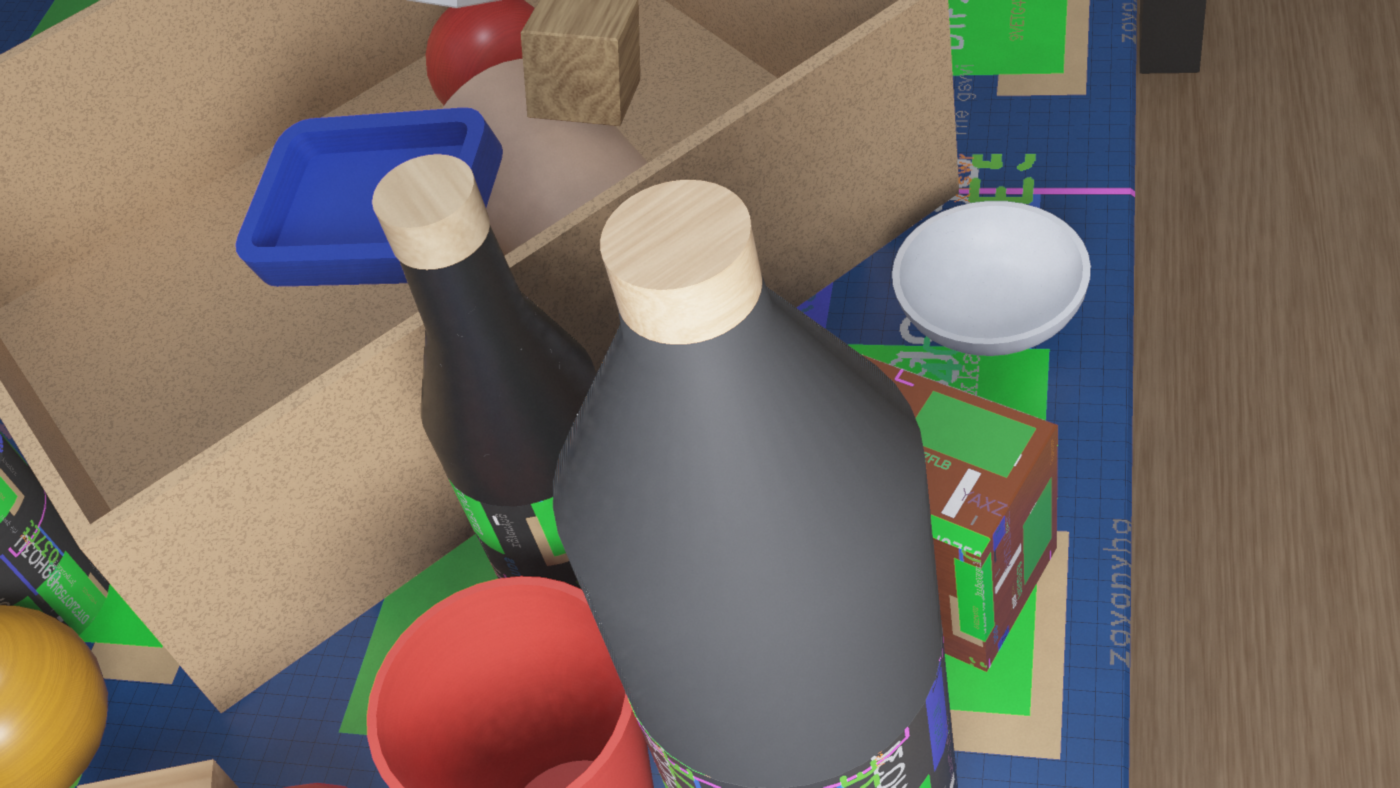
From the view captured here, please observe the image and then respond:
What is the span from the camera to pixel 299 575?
60.9 centimetres

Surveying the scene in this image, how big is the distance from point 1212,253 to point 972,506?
4.231 ft

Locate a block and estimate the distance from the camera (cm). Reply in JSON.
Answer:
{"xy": [581, 60], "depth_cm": 66.1}

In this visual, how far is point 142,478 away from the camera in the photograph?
709mm

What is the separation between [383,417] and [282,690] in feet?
0.414

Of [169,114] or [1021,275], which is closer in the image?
[1021,275]

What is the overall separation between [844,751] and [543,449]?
158 mm

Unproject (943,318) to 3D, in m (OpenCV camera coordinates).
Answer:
(0.106, -0.033, 0.686)

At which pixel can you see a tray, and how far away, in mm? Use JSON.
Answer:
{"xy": [336, 185], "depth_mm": 699}

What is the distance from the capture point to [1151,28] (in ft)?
6.095

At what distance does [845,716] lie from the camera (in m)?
0.378

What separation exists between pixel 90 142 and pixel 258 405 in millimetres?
171

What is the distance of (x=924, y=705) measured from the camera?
0.407 metres

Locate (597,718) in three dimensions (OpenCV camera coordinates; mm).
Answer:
(-36, 115, 557)

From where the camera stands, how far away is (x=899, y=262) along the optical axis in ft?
2.237

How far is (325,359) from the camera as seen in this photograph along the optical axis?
0.736 metres

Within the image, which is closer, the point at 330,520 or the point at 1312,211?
the point at 330,520

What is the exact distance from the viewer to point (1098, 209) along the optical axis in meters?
0.717

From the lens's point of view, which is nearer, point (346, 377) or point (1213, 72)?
point (346, 377)
